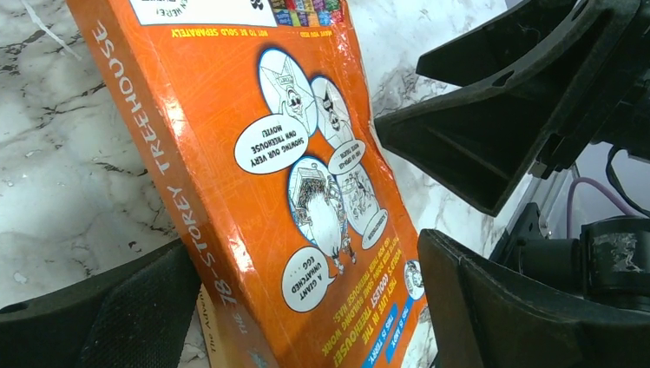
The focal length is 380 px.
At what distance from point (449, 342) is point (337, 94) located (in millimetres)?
130

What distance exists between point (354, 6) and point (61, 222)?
250mm

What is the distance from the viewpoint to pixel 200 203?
112mm

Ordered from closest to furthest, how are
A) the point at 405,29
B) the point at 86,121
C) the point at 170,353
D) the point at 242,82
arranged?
the point at 170,353 < the point at 242,82 < the point at 86,121 < the point at 405,29

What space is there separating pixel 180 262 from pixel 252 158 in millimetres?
41

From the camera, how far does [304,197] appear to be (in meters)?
0.15

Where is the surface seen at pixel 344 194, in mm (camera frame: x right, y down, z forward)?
(9, 5, 173)

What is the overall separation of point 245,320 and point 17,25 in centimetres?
14.6

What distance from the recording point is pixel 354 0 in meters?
0.30

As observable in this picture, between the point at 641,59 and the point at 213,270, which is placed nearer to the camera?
the point at 213,270

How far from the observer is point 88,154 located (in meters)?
0.16

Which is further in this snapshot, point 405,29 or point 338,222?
point 405,29

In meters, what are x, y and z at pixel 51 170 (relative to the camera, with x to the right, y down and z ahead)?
(-0.109, -0.005, 0.150)

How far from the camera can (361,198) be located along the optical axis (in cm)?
18.7

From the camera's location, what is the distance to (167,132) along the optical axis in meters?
0.11

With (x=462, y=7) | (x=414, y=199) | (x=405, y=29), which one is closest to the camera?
(x=414, y=199)

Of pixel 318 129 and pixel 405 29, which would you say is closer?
pixel 318 129

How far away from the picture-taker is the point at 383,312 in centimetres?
17.5

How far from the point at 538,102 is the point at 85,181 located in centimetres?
18.9

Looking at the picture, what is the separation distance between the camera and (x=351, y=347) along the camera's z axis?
149 millimetres

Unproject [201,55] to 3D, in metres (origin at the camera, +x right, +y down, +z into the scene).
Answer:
(-0.040, -0.041, 0.122)

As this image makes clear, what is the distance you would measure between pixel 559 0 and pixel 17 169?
27.8cm

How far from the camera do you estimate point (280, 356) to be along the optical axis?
12.2cm
